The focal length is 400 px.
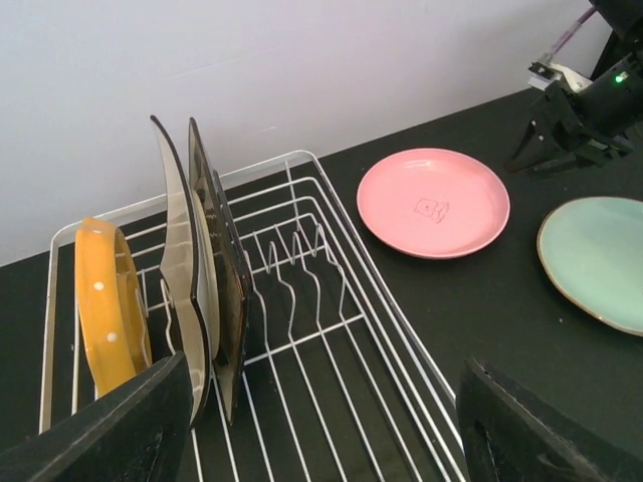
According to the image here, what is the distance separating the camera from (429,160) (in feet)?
1.935

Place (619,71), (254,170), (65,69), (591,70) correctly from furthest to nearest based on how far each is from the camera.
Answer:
(591,70) > (254,170) > (65,69) > (619,71)

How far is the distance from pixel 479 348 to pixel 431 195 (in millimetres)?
229

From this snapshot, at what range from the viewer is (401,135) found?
65.8cm

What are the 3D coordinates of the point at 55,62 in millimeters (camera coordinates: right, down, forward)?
(-284, -192, 415)

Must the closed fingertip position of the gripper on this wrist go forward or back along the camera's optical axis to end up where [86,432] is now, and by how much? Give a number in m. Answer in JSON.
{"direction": "back", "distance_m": 0.037}

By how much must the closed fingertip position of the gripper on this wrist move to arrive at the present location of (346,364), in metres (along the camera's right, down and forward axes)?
(0.025, 0.097, 0.330)

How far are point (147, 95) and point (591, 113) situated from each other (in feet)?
1.592

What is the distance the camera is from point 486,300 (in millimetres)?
458

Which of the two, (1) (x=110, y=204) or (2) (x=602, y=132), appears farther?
(1) (x=110, y=204)

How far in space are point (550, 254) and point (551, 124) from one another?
0.514 ft

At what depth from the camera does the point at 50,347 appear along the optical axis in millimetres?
472

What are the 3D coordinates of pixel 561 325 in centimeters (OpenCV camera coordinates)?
(26.2, 9.1, 43.0)

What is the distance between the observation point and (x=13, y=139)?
0.454 meters

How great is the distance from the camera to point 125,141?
50.5 cm

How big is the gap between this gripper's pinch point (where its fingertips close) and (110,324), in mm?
250

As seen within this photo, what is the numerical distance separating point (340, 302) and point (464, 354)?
5.89 inches

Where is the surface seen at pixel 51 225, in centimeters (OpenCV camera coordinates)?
(-38.4, -2.5, 55.3)

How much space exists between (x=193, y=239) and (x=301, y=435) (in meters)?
0.238

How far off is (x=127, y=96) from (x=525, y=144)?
46.6 centimetres

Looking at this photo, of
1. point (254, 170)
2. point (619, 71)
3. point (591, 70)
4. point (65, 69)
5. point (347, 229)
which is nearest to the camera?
point (619, 71)

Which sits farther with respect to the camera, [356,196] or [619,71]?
[356,196]

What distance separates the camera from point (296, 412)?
1.306ft

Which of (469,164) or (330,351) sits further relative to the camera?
(469,164)

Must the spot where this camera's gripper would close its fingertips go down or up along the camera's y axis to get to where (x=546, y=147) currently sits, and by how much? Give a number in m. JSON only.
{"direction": "up", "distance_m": 0.133}

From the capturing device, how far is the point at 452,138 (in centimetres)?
64.0

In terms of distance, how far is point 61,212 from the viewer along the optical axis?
544mm
